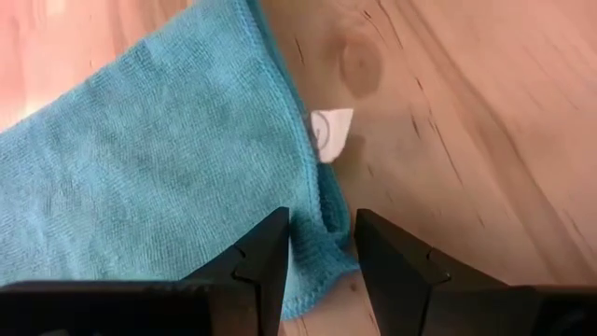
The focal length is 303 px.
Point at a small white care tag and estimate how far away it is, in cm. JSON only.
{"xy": [331, 134], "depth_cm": 11.1}
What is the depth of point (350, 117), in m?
0.110
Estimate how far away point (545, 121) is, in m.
0.091
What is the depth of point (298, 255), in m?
0.106
